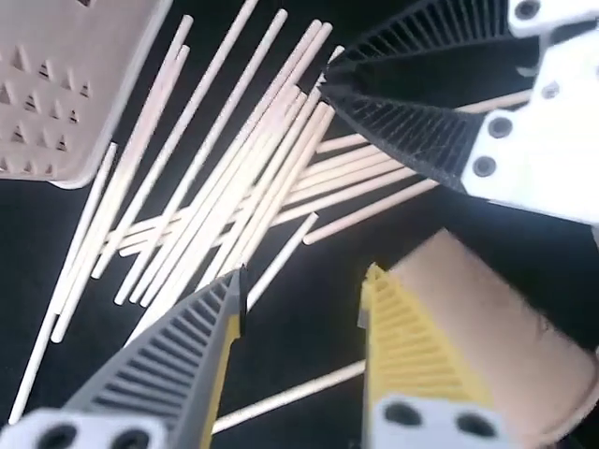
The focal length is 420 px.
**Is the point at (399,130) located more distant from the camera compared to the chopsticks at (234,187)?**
no

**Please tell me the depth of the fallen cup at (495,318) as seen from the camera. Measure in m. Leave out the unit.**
0.230

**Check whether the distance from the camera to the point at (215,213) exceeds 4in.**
yes

